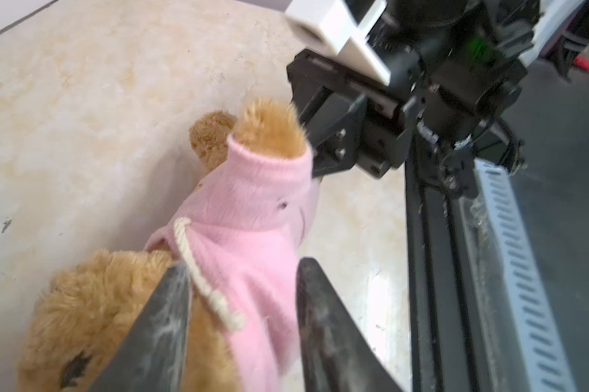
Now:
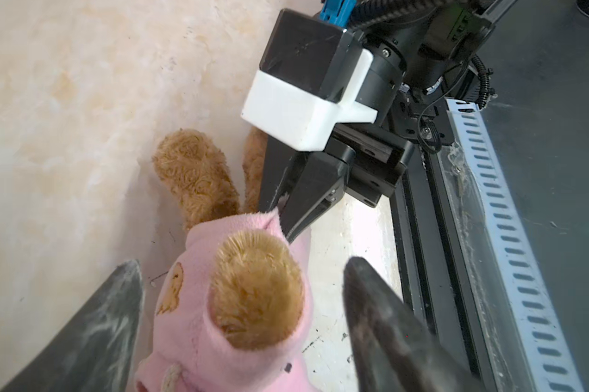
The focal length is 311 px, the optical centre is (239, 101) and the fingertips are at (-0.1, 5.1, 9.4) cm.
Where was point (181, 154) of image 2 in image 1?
[216, 121]
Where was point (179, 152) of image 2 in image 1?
[215, 120]
